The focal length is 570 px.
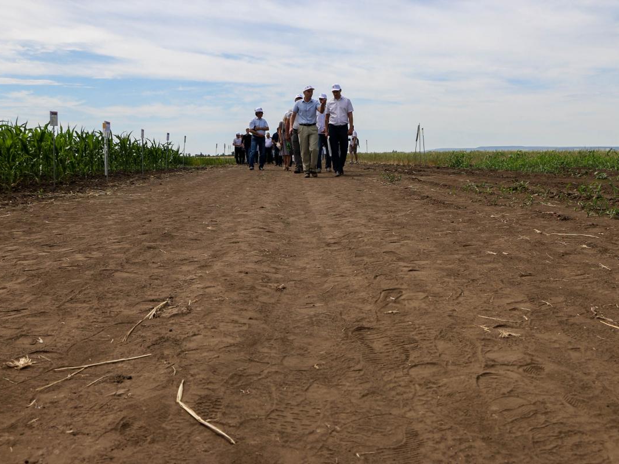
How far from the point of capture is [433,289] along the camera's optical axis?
11.8 feet

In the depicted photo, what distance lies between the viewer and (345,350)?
2.71m

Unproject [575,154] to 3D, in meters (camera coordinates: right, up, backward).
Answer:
(11.36, 3.30, -23.88)

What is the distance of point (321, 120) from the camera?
50.6 feet

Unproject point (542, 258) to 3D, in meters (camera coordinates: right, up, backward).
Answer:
(1.81, -0.21, -4.36)

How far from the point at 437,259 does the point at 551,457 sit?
259 cm

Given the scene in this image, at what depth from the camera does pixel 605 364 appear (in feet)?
8.24

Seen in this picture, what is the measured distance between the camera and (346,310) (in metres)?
3.27

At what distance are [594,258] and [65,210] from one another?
6.54 meters

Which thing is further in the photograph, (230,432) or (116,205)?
(116,205)

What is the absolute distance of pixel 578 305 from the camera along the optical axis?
3.26 meters

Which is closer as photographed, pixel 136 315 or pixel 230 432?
pixel 230 432

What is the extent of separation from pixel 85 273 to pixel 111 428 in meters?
2.22

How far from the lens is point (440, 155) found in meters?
32.8

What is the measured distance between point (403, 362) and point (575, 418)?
2.49ft

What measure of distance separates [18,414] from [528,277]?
3116 millimetres

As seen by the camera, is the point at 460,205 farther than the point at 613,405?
Yes

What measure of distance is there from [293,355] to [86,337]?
3.50ft

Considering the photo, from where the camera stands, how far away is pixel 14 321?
3.08 meters

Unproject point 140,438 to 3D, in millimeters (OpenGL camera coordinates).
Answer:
(-587, -717, -1978)

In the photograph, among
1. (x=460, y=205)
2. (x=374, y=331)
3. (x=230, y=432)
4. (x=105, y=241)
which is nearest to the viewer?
(x=230, y=432)

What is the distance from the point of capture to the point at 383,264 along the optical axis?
13.9 ft

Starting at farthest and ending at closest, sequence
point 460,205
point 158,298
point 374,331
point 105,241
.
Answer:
point 460,205 > point 105,241 > point 158,298 > point 374,331
